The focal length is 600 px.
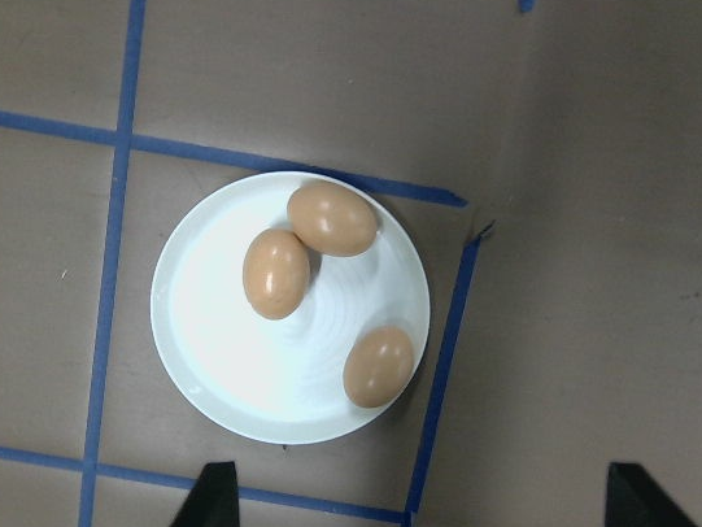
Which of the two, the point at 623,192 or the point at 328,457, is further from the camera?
the point at 328,457

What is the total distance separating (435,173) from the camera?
1.294ft

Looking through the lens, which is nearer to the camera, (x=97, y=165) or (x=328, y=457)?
(x=97, y=165)

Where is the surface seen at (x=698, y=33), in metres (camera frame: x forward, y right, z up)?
(0.375, 0.217, 0.144)

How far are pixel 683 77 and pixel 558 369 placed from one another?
0.205 metres

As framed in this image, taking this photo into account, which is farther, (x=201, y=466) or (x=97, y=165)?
(x=201, y=466)

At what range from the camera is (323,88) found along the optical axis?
388 millimetres

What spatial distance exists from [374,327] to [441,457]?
110mm

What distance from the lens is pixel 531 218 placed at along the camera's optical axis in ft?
1.304

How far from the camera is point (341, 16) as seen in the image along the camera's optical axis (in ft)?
1.247

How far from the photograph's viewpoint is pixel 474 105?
1.268 feet

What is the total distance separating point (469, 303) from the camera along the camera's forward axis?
0.408 metres

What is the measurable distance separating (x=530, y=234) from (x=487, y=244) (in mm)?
29

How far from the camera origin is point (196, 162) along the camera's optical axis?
0.398 m

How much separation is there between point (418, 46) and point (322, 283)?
164mm

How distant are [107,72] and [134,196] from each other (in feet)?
0.262

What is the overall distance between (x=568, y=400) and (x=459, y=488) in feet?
0.333

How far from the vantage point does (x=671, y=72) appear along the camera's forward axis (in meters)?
0.379

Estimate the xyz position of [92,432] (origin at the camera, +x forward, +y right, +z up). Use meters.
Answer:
(0.434, -0.187, -0.123)

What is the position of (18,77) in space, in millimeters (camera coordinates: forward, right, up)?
(392, -213, 120)

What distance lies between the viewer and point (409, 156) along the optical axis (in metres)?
0.393
